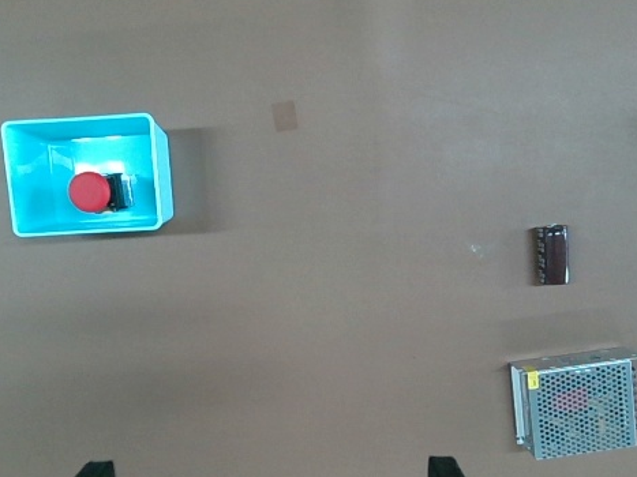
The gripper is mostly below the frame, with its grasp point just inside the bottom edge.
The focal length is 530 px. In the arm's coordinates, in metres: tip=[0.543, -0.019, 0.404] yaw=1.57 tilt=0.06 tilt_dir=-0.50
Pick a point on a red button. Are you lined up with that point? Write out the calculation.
Red button: pixel (87, 190)
Where the gripper would land: (310, 275)
Gap right in the image ≈ -0.204 m
Gap up in the image ≈ 0.095 m
Image right, in the arm's axes = (cos(yaw), sin(yaw)) = (cos(1.57), sin(1.57)) = (0.001, 1.000)
Image up, in the arm's axes = (-sin(yaw), cos(yaw)) = (-1.000, 0.001)
Move = gap right · image right + gap up · image up = -0.204 · (0.001, 1.000) + 0.095 · (-1.000, 0.001) = (-0.095, -0.204) m
Target = tip + move = (0.543, -0.019) + (-0.095, -0.204) = (0.448, -0.223) m
Distance to move = √((-0.095)² + (-0.204)²) = 0.225 m
Lined up (within 0.02 m)? 0.225 ≥ 0.02, so no
